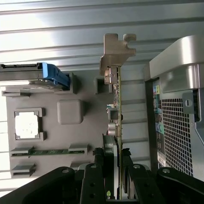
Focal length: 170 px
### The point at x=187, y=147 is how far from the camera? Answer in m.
approximately 0.210 metres

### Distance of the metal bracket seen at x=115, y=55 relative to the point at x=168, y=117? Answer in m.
approximately 0.178 metres

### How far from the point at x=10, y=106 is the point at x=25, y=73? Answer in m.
approximately 0.185 metres

